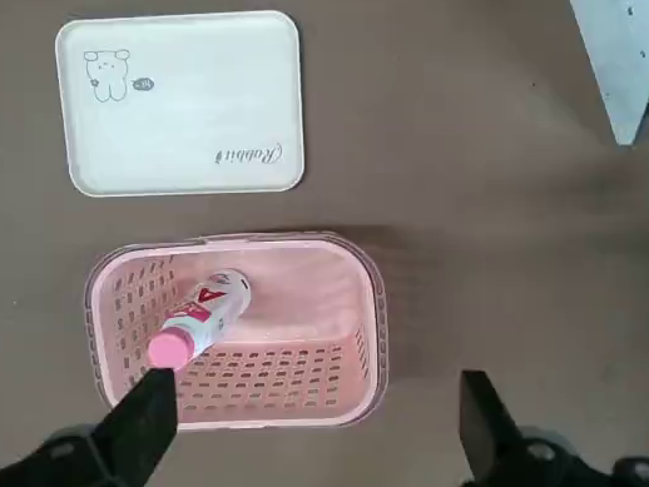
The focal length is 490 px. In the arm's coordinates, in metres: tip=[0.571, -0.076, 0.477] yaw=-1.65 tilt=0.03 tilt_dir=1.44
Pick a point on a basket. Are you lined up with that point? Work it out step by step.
Basket: pixel (367, 287)
Spot straight below the gripper: (356, 212)
Offset right in the picture ~ 0.015 m
Offset up in the picture ~ -0.052 m
Picture right, in the arm's axes = (cos(yaw), sin(yaw)) = (cos(-1.65), sin(-1.65)) = (-0.079, -0.997)
Picture up, in the arm's axes = (-sin(yaw), cos(yaw)) = (0.997, -0.079)
Move = offset right * picture right + offset up * picture up = 0.015 * (-0.079, -0.997) + (-0.052) * (0.997, -0.079) = (-0.053, -0.011) m
Goal = tip + move = (0.571, -0.076) + (-0.053, -0.011) = (0.518, -0.087) m
Distance to move = sqrt((-0.053)**2 + (-0.011)**2) = 0.054 m
Lined up (within 0.02 m)? 0.054 >= 0.02, so no
